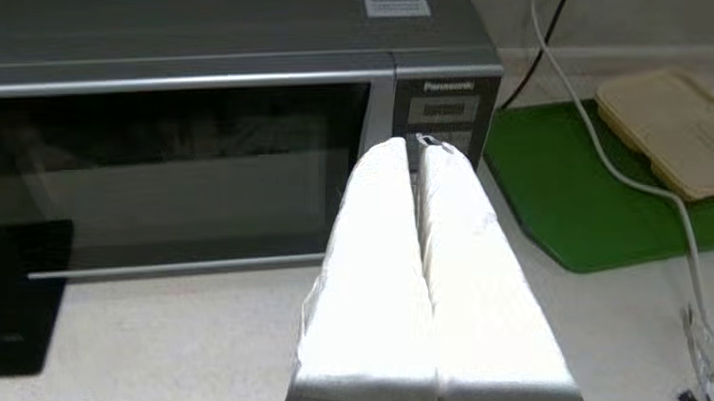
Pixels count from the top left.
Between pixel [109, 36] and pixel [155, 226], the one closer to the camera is pixel [109, 36].
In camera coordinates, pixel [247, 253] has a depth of 0.666 m.
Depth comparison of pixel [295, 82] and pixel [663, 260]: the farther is pixel [663, 260].
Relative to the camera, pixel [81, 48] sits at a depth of 0.501 m.
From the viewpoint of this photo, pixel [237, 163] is 0.569 m away.
